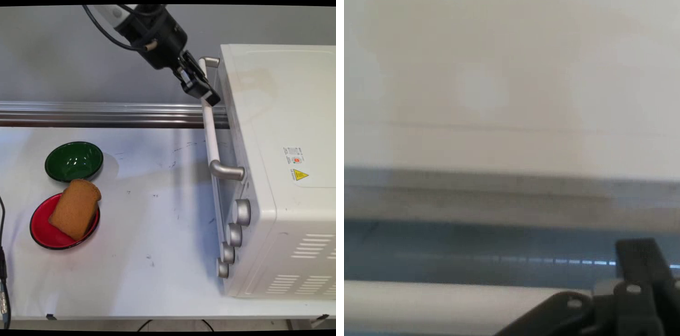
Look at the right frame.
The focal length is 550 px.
Question: Which of the handle at pixel <385, 304> and the spot at pixel <633, 54> is at the greater distance from the camera? Format: JSON
Answer: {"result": "spot at pixel <633, 54>"}

Question: How far from the camera would you say the spot at pixel <346, 75> is (cm)? Format: JSON
Answer: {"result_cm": 23.0}

Question: How far into the scene is the spot at pixel <496, 105>, counting from the camera (cm)? Format: JSON
Answer: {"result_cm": 22.2}

Question: please estimate depth for the spot at pixel <440, 321>
In cm, please. Format: JSON
Answer: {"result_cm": 20.5}

Question: please estimate depth for the spot at pixel <565, 141>
In cm, please. Format: JSON
Answer: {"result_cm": 21.3}

